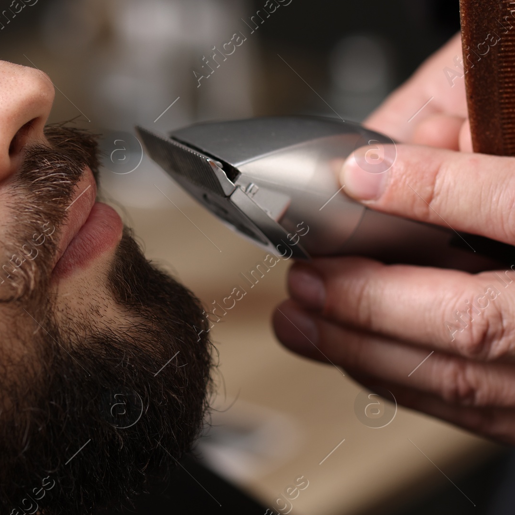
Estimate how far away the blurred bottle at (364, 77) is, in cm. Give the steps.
Edge pixels: (360, 33), (360, 121)
Real size: about 5.4 cm
Size in the image = 121 - 33 = 88 px
Focal length: about 2100 px
Depth = focal length * real size / size in the image = 2100 * 5.4 / 88 = 128.9 cm
